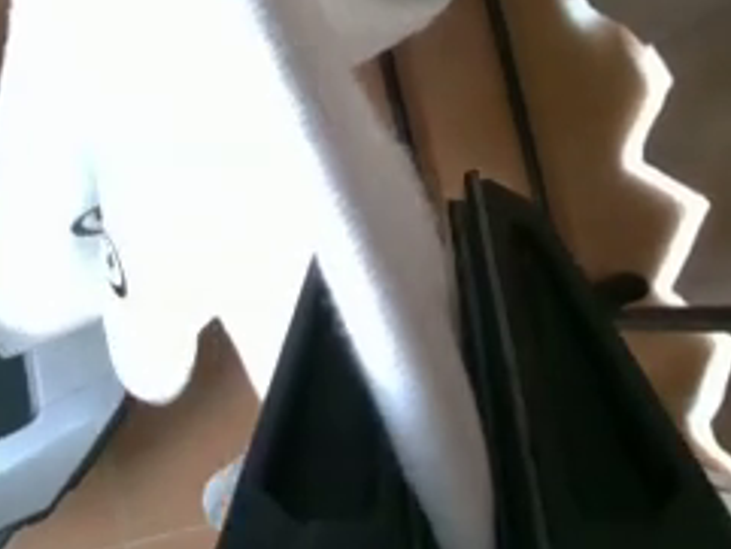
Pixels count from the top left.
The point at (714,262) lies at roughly 1211 millimetres from the camera.
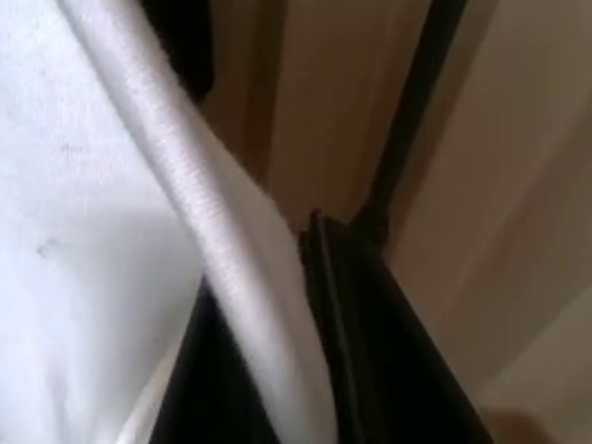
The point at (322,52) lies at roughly 821 millimetres from the camera.
